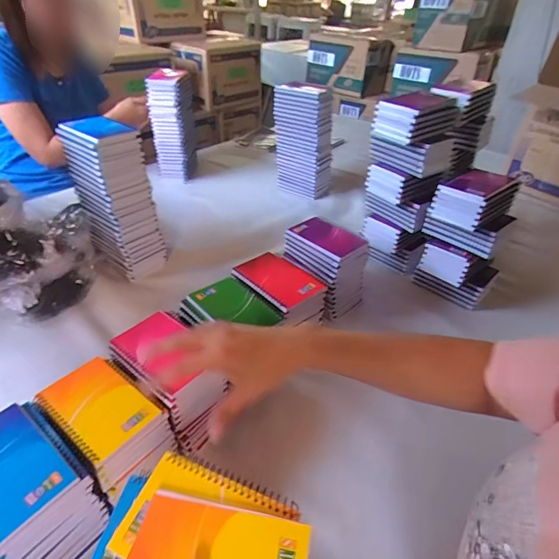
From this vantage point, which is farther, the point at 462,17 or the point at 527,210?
the point at 462,17

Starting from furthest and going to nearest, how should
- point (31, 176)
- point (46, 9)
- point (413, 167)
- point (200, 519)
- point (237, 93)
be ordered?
point (237, 93) > point (31, 176) > point (46, 9) > point (413, 167) > point (200, 519)

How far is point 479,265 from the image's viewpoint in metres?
0.70

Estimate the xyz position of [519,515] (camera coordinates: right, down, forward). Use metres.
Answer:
(0.150, 0.147, 0.242)

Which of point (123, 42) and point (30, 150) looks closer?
point (30, 150)

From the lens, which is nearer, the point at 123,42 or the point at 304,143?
the point at 304,143

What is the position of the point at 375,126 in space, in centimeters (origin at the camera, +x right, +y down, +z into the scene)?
(17.5, -28.0, 70.9)

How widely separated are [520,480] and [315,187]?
0.92 m

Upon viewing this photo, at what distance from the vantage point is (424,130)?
66.1 centimetres

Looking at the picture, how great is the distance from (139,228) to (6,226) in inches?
8.37

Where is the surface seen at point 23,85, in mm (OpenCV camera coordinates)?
(-642, -485, 972)

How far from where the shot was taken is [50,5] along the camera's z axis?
37.13 inches

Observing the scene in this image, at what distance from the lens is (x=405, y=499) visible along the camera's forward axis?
1.507 ft

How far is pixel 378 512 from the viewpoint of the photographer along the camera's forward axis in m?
0.45

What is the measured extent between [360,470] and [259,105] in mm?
1957

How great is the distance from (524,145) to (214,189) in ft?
2.86

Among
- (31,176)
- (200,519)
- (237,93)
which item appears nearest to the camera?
(200,519)

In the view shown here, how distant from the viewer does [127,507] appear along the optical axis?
0.33 m

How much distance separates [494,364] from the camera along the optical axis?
13.54 inches

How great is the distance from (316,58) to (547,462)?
2349 millimetres

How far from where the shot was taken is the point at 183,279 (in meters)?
0.80

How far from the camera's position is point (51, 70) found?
1.05 meters

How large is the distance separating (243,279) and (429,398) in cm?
32.0
